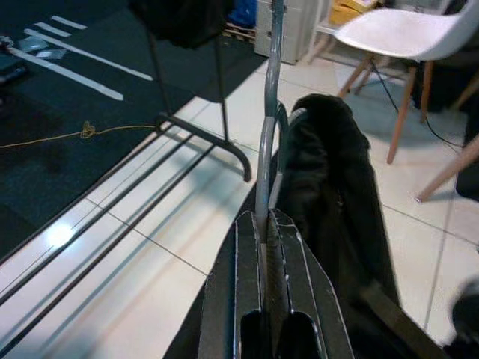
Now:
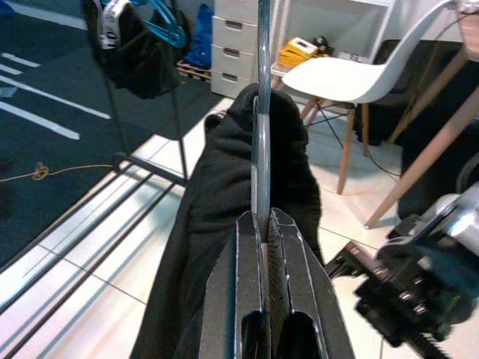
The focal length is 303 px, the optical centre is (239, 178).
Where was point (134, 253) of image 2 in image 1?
[173, 212]
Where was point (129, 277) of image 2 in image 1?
[169, 235]
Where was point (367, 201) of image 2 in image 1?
[421, 173]
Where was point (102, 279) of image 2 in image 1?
[143, 234]
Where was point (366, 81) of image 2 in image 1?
[432, 36]
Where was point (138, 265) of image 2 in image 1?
[177, 224]
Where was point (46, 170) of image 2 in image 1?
[92, 129]
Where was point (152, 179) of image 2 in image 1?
[191, 141]
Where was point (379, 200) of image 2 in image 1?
[435, 172]
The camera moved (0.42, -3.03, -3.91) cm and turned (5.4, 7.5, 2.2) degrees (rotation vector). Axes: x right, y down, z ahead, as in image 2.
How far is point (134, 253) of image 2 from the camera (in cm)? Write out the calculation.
Match in image 1: (173, 212)
Lens distortion: small
Corrected for the turn = (173, 212) rotated by (-5.4, -7.5, -2.2) degrees = (131, 247)
Parallax in y = 247 - 253 = -6 px, too small to triangulate
Depth ≈ 107.0 cm
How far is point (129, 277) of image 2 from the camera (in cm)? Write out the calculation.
Match in image 1: (169, 235)
Lens distortion: small
Corrected for the turn = (169, 235) rotated by (-5.4, -7.5, -2.2) degrees = (126, 272)
Parallax in y = 272 - 277 = -5 px, too small to triangulate
Depth ≈ 100.6 cm
